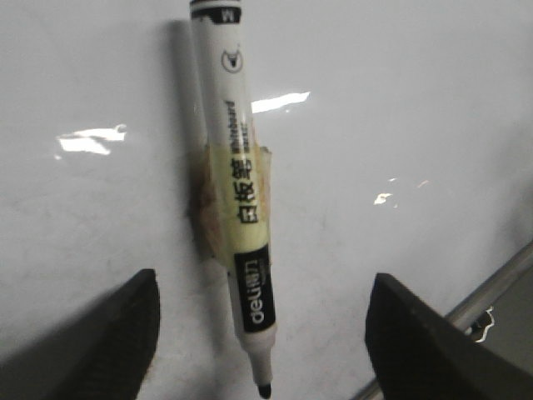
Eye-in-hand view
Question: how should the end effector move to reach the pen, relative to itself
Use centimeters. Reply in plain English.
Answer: 1 cm to the left, 3 cm up and 2 cm forward.

